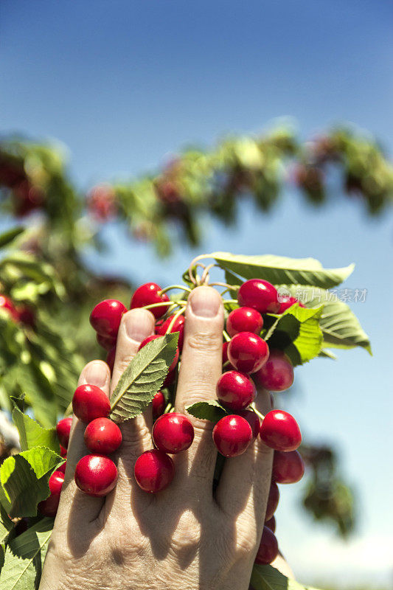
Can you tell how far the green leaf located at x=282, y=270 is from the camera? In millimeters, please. 346 millimeters
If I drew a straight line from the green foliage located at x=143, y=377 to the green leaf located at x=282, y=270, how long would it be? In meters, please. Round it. 0.09 meters
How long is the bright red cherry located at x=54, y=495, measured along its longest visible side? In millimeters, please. 21 millimeters
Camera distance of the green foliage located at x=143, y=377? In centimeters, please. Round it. 30 centimeters
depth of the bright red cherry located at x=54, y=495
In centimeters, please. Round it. 32 centimeters
